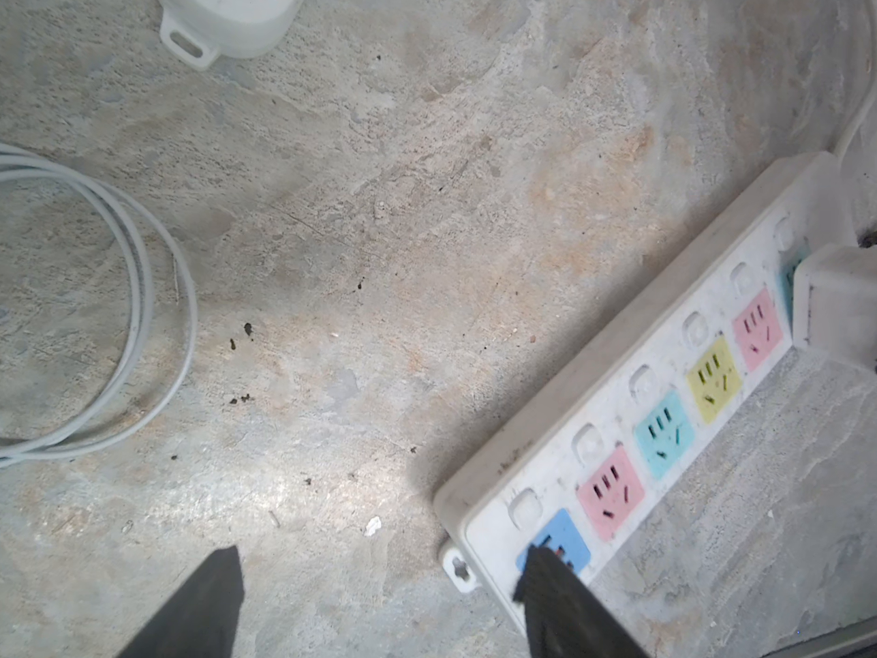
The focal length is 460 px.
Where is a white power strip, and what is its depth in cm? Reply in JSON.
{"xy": [580, 465], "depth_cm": 21.7}
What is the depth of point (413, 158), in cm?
20.2
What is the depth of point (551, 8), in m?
0.221
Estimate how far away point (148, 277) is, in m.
0.156
